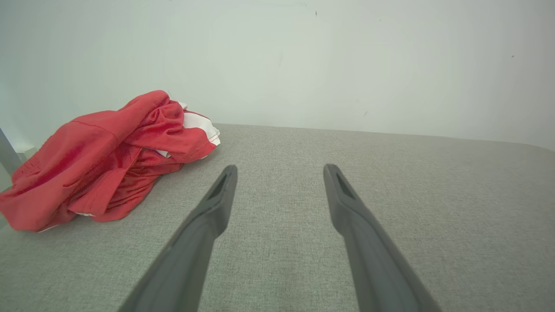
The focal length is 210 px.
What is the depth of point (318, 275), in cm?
19.9
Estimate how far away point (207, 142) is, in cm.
33.3
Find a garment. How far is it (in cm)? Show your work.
Pixel: (89, 174)
Edge pixels: (67, 123), (131, 209)
Apparent span = √((131 − 67)² + (209 − 123)²) = 107 px
Real span ≈ 12.1 cm
Depth = focal length × real span ÷ apparent span = 210 × 12.1 ÷ 107 = 23.7 cm
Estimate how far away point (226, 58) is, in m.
0.596
